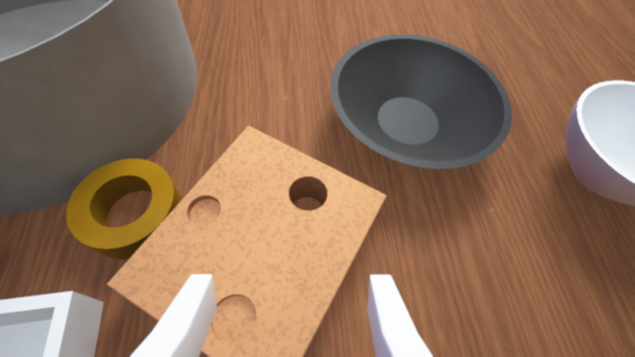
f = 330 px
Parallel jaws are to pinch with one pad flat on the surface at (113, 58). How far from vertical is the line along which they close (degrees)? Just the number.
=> 90
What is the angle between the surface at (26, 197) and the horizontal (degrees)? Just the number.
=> 90
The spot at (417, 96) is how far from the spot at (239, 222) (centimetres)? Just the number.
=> 16.6
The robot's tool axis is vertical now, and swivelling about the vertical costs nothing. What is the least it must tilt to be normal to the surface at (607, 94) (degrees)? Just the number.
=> 73
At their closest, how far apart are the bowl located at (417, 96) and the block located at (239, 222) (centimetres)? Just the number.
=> 2.0
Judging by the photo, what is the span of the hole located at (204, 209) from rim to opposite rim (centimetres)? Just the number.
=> 1.7
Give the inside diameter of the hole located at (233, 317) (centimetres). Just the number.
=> 2.0
